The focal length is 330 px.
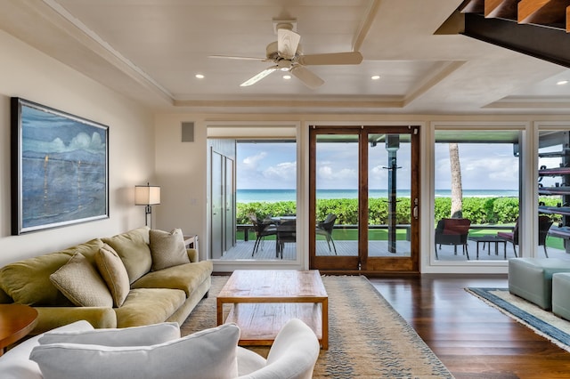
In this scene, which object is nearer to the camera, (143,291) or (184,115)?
(143,291)

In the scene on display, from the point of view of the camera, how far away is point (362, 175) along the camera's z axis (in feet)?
17.3

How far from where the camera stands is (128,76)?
3.45 meters

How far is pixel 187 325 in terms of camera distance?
3.21 metres

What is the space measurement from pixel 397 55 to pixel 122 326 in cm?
299

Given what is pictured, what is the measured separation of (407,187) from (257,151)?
3355mm

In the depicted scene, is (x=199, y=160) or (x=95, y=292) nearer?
(x=95, y=292)

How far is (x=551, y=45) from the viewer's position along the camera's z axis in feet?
7.24

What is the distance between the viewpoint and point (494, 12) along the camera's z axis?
190 cm

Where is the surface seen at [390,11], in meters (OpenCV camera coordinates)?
(0.68, -1.14, 2.13)

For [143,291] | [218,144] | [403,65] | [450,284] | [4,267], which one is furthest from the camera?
[218,144]

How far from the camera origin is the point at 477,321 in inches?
131

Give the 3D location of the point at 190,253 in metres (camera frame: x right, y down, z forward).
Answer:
(-1.14, 0.76, 3.98)

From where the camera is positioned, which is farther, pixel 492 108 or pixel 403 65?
pixel 492 108

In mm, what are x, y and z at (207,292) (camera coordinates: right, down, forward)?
(-940, 1255, 4059)

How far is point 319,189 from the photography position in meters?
5.32

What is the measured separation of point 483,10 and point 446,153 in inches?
136

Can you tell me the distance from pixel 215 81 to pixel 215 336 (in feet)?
11.5

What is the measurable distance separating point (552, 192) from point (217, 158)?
18.0 feet

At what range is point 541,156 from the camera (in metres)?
5.25

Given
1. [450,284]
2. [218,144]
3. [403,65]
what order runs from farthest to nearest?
[218,144], [450,284], [403,65]

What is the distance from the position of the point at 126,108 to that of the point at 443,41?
367 cm

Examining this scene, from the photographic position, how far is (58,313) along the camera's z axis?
208cm
